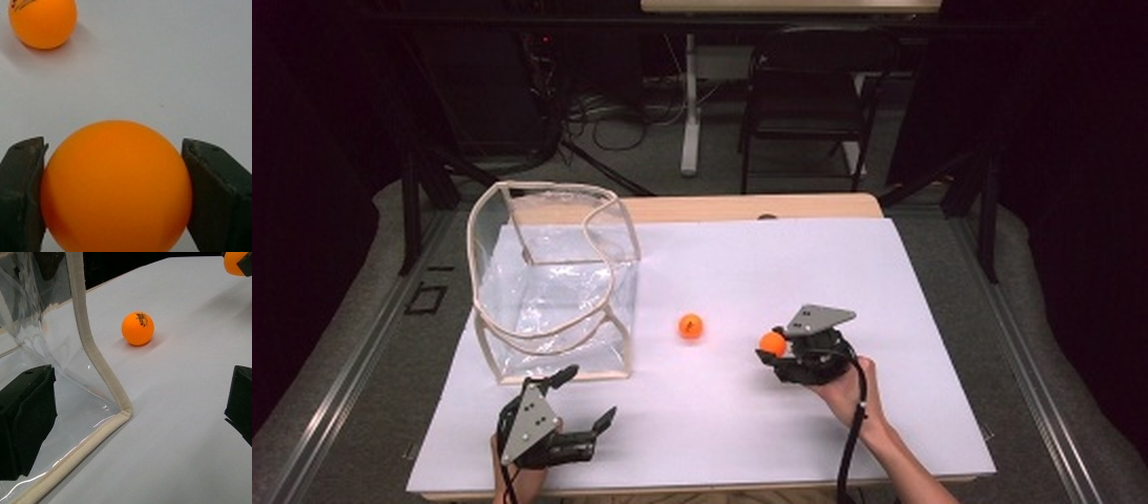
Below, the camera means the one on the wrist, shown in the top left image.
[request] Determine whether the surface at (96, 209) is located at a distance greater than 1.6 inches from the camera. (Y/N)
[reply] Y
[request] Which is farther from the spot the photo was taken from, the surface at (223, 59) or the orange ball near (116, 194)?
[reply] The surface at (223, 59)
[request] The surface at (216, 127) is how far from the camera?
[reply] 20.5 centimetres
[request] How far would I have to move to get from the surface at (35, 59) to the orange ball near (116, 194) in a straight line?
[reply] 16.1 centimetres
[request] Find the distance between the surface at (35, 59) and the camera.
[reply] 21.1 centimetres
